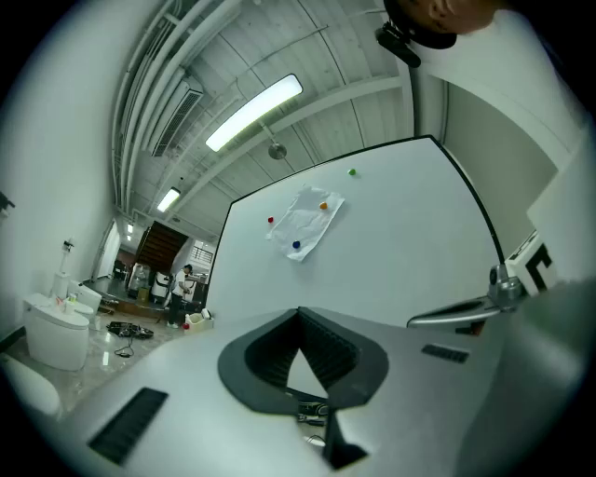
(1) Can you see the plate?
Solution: nope
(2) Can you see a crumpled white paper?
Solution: yep
